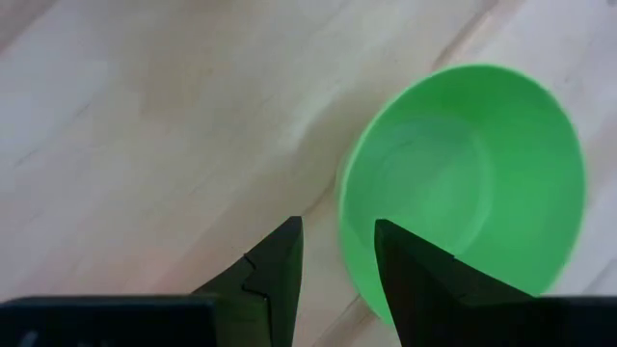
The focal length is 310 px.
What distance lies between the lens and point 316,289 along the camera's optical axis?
0.592ft

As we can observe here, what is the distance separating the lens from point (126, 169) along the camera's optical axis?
14.9 cm

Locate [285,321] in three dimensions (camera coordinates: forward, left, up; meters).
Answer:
(0.077, 0.006, -0.036)

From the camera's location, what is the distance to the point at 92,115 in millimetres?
141

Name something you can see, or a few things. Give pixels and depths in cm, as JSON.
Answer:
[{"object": "green bowl", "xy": [463, 183], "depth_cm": 17.8}]

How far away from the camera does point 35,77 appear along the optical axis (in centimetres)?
13.1

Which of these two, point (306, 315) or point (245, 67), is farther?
point (306, 315)

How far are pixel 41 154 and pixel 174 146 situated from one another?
0.055 metres

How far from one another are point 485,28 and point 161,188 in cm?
20.4

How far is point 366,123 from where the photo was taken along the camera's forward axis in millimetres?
173

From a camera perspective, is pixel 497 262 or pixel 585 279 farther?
pixel 585 279

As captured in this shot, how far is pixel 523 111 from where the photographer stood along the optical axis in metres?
0.153

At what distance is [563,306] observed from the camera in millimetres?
36

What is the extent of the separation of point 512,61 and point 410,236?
165mm

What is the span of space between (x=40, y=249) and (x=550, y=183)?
0.821ft

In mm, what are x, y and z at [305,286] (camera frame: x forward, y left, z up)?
(178, 3, -63)

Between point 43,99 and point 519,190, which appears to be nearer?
point 43,99

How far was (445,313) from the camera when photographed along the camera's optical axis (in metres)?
0.062
